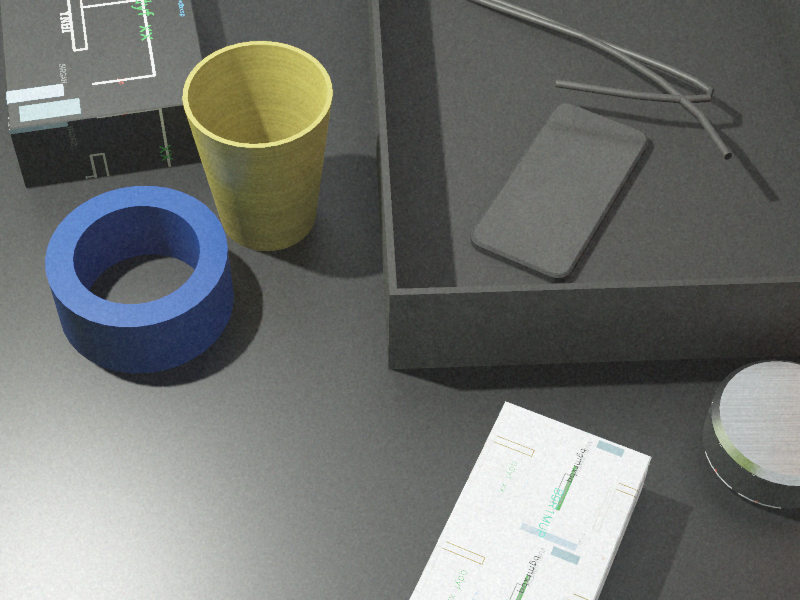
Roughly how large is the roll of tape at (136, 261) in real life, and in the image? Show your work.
Real size ~ 11.9 cm
Endpoints: (126, 187), (152, 371)
Size in pixels = sqrt((152 - 126)**2 + (371 - 187)**2) = 186 px
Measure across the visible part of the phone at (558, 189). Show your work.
Real size ~ 7.1 cm
Endpoints: (516, 164), (604, 217)
Size in pixels = sqrt((604 - 516)**2 + (217 - 164)**2) = 103 px
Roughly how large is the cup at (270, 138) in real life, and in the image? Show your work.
Real size ~ 13.1 cm
Endpoints: (240, 43), (303, 237)
Size in pixels = sqrt((303 - 240)**2 + (237 - 43)**2) = 204 px
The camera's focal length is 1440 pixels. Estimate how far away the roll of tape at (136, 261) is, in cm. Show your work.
Depth = focal length * real size / size in pixels = 1440 * 11.9 / 186 = 92.1 cm
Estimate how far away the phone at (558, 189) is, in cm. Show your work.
Depth = focal length * real size / size in pixels = 1440 * 7.1 / 103 = 99.3 cm
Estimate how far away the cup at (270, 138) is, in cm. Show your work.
Depth = focal length * real size / size in pixels = 1440 * 13.1 / 204 = 92.5 cm
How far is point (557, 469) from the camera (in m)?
0.793
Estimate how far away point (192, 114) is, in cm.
84.7
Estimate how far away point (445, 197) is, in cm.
95.6
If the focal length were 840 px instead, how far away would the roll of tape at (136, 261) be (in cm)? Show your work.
Depth = focal length * real size / size in pixels = 840 * 11.9 / 186 = 53.7 cm
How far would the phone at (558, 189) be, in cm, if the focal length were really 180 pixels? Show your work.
Depth = focal length * real size / size in pixels = 180 * 7.1 / 103 = 12.4 cm
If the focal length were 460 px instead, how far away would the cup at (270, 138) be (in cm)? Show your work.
Depth = focal length * real size / size in pixels = 460 * 13.1 / 204 = 29.5 cm
